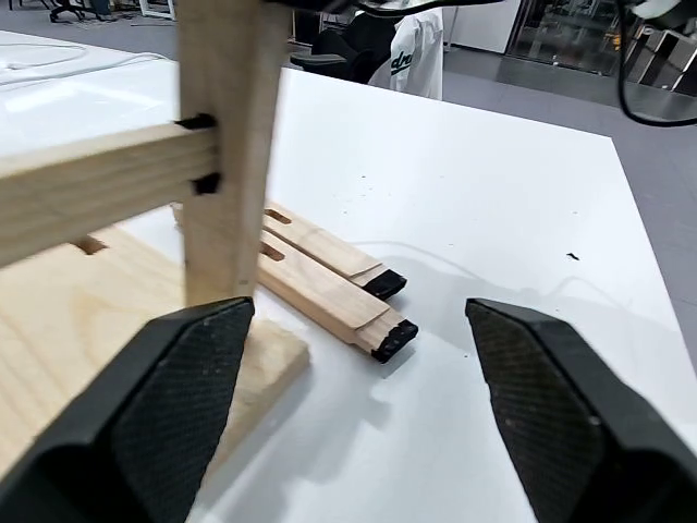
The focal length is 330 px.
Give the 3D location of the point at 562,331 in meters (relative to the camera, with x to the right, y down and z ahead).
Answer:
(0.041, 0.009, 0.066)

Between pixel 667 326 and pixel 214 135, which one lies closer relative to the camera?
pixel 214 135

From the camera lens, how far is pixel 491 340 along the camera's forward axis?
8.2cm

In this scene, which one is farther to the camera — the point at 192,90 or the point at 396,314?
the point at 396,314

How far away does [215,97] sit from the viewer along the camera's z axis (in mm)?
116

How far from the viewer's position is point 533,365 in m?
0.064

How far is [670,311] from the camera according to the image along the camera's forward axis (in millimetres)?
278

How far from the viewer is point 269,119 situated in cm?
12.5

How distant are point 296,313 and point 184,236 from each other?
0.105 m

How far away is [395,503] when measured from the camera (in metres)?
0.163

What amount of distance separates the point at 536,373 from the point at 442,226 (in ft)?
0.960

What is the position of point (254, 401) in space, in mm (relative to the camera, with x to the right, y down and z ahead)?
(-52, 60, 170)

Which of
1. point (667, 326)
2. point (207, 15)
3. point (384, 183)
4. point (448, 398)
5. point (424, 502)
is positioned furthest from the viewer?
point (384, 183)

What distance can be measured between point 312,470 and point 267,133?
6.28 inches

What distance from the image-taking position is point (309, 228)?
285mm

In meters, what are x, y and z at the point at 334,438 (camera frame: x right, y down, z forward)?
(-0.011, 0.084, 0.181)

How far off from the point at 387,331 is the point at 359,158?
0.293m

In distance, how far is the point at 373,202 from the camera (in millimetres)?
360

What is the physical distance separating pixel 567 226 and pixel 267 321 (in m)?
0.337

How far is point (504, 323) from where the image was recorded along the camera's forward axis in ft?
0.248

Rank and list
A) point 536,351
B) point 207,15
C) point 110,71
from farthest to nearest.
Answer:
point 110,71
point 207,15
point 536,351
